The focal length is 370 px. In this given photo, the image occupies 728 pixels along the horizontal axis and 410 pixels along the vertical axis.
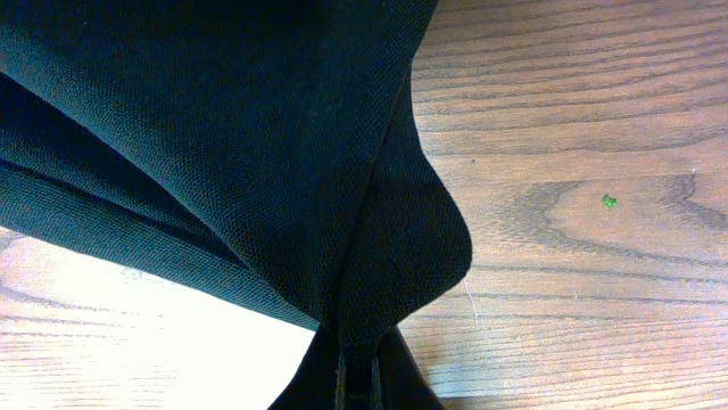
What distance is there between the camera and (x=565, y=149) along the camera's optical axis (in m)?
0.182

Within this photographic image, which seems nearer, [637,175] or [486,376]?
[637,175]

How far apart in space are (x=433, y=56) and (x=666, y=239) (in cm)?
16.6

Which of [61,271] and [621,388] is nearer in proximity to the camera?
[61,271]

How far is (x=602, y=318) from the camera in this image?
229 millimetres

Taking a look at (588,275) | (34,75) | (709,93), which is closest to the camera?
(34,75)

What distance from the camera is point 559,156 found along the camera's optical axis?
0.604 feet

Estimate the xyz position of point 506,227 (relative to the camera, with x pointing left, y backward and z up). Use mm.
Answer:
(-80, -202, -13)

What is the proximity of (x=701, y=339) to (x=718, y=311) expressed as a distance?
0.077ft

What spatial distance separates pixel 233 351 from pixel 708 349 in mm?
311

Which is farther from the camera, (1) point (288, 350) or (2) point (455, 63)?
(1) point (288, 350)

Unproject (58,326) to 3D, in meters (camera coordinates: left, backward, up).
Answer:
(0.203, -0.245, -0.083)

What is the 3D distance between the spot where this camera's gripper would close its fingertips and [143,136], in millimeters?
111

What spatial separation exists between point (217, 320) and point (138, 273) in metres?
0.056

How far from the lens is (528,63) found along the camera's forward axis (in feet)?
0.544

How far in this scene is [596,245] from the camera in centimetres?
20.6

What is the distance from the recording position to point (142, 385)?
0.880ft

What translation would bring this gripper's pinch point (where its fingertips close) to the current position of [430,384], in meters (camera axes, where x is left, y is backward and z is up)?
(-0.049, -0.163, -0.092)

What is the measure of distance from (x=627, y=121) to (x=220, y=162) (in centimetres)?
18.6

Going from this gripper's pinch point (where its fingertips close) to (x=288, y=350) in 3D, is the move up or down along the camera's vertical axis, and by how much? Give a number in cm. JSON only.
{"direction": "down", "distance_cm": 6.4}

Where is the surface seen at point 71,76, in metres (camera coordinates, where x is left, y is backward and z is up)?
(0.114, -0.144, 0.050)

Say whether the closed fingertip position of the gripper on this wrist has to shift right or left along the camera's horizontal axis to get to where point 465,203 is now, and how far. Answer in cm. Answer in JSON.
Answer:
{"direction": "right", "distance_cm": 5.6}

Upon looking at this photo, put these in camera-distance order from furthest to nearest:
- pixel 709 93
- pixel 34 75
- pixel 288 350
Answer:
1. pixel 288 350
2. pixel 709 93
3. pixel 34 75

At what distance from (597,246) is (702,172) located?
6.0 centimetres

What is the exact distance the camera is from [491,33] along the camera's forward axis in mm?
161

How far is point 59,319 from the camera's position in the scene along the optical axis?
0.795ft

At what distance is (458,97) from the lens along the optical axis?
0.173 meters
